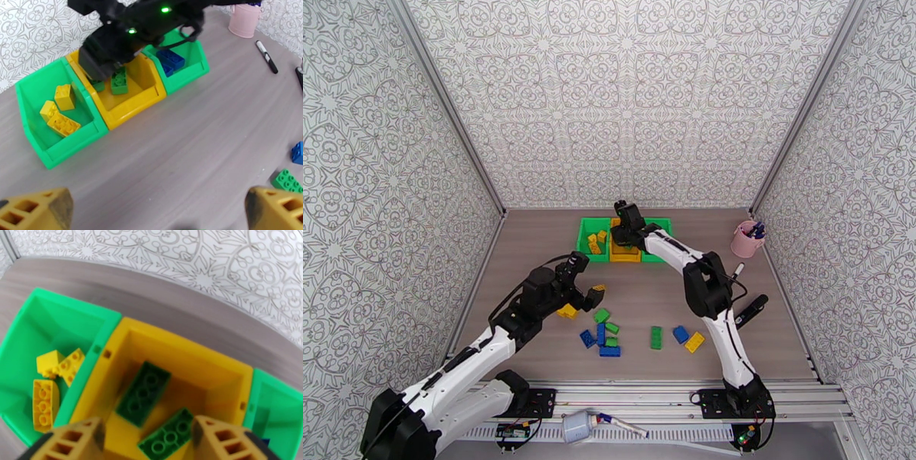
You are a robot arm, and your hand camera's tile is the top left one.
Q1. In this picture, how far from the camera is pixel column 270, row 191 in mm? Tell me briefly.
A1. 80 mm from the camera.

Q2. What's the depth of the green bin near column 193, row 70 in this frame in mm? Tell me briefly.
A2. Maybe 383 mm.

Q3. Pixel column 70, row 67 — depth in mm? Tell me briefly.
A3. About 335 mm.

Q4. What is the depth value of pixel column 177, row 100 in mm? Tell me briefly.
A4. Roughly 388 mm from the viewpoint.

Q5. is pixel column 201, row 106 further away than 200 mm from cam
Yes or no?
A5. Yes.

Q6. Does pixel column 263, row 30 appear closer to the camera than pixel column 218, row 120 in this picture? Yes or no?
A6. No.

